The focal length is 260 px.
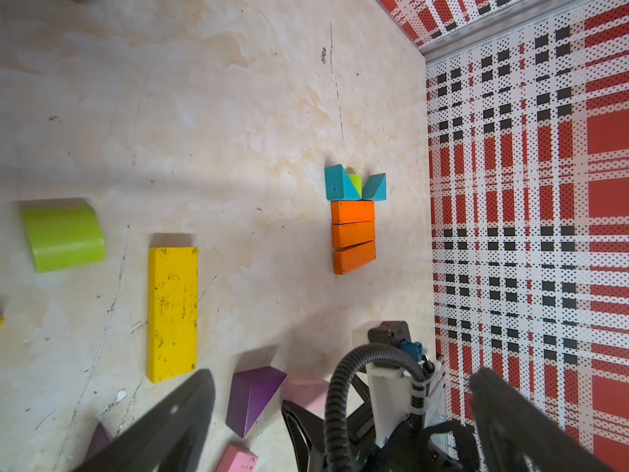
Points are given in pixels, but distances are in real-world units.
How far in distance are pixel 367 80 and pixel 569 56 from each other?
0.417m

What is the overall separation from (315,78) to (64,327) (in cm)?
32.2

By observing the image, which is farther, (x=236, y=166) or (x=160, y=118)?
(x=236, y=166)

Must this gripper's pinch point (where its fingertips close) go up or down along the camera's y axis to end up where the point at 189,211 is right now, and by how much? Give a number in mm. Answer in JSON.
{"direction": "up", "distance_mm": 68}

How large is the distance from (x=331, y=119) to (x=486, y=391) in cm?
33.9

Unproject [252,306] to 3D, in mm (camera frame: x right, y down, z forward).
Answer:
(-59, 65, 268)

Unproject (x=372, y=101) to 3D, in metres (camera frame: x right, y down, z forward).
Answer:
(0.098, -0.210, 0.431)

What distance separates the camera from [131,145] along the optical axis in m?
0.200

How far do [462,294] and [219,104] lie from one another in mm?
639

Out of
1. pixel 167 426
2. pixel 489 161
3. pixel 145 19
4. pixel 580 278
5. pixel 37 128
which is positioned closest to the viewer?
pixel 167 426

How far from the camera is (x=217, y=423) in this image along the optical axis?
0.801 ft

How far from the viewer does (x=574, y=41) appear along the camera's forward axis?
45.4 centimetres

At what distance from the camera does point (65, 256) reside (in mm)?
166

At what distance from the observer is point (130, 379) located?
200 millimetres

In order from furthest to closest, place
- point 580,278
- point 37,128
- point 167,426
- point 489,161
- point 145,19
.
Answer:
point 489,161 > point 580,278 > point 145,19 > point 37,128 > point 167,426

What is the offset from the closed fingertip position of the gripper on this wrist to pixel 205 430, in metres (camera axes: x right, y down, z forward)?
(-0.048, 0.014, 0.002)

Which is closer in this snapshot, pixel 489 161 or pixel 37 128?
pixel 37 128

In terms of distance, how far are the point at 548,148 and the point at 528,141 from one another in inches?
1.55

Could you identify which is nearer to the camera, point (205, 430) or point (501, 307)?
point (205, 430)

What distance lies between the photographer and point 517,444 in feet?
0.216

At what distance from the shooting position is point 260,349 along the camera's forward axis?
0.274m

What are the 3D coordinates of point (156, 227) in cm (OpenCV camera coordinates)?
(-11.6, -0.6, 21.1)

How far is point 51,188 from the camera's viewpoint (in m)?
0.173

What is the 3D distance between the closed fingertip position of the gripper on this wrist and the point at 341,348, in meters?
0.289

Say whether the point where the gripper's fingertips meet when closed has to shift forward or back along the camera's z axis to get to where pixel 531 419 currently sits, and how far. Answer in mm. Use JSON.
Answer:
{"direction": "back", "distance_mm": 32}

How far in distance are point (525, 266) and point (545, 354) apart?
178 mm

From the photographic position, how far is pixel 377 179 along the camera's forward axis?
402 mm
